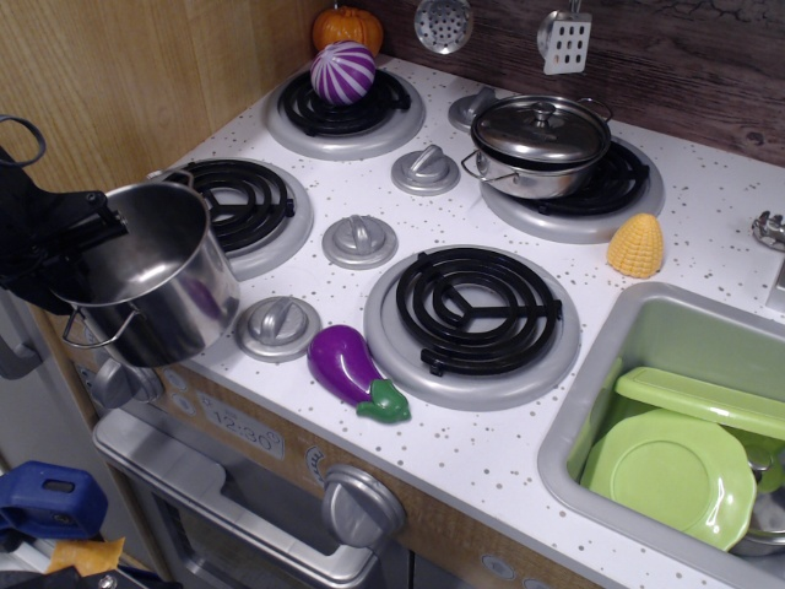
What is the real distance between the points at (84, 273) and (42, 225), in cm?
3.6
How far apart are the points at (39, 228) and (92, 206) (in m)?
0.029
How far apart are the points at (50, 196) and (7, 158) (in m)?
0.027
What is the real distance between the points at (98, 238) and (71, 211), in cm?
2.4
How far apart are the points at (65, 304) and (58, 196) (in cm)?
7.3
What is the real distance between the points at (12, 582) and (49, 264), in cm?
18.7
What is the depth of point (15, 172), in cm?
38.9
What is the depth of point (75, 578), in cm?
21.6
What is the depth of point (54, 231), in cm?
38.6
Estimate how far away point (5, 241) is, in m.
0.377
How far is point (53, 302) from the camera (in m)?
0.425
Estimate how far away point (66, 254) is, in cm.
39.7
